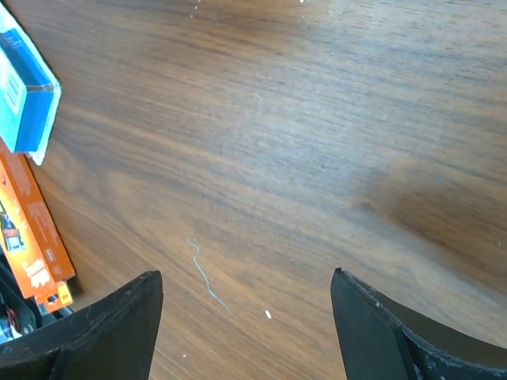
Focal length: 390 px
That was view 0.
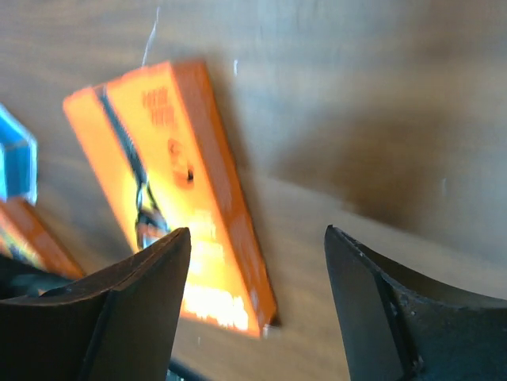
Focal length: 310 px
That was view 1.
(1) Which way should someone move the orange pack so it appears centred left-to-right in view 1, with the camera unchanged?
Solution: right
